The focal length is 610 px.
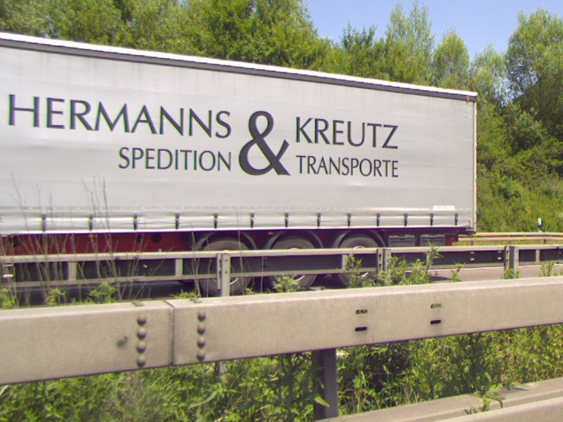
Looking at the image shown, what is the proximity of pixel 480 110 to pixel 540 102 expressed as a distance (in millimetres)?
24485

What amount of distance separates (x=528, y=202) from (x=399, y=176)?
790 inches

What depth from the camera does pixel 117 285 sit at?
370 centimetres

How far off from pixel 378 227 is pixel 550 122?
26344 millimetres

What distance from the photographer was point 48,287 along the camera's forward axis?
3666mm

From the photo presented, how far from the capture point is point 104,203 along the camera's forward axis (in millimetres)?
10214

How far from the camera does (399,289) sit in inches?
167

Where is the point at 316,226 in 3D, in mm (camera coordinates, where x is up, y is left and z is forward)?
(-285, -696, 12023)

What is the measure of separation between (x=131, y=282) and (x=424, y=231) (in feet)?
31.9

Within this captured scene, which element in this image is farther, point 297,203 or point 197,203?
point 297,203

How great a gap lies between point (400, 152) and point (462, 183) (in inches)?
67.0

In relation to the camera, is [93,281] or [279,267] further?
[279,267]

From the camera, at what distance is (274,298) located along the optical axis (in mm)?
10124

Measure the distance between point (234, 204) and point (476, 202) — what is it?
5.48 meters

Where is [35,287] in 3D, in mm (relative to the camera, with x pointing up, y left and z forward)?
(-430, 1432, 3857)

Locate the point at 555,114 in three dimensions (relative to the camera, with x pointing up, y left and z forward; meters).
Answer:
(5.88, -17.32, 36.74)

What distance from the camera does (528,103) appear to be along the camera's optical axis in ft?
108

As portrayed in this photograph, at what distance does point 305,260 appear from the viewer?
4.76m

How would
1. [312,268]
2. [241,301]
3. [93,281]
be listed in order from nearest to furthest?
[93,281] → [312,268] → [241,301]

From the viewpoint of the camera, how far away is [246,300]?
9985 millimetres

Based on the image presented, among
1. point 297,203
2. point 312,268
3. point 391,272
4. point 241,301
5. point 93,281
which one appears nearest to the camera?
point 93,281

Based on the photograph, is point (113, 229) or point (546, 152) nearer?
point (113, 229)

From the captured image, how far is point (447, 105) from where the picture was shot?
504 inches
